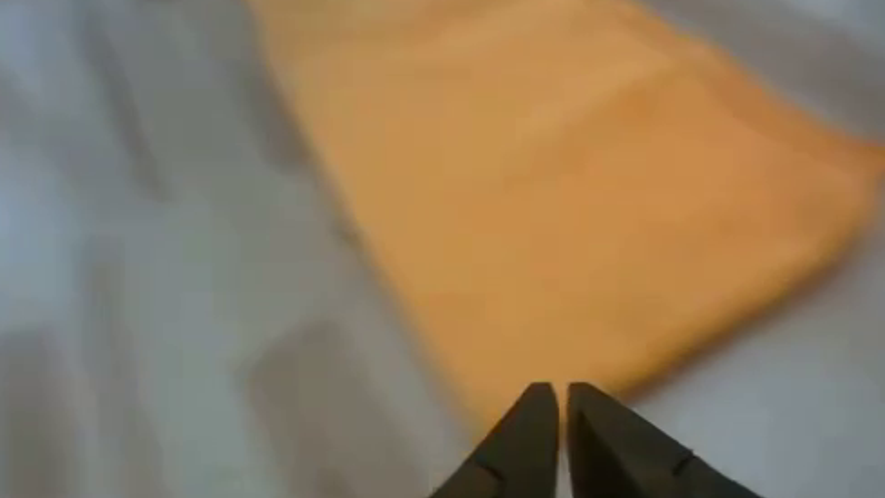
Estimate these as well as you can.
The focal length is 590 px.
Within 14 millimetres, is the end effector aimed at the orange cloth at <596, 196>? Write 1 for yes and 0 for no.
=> 0
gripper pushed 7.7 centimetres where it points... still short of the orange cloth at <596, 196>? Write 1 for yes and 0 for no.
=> 1
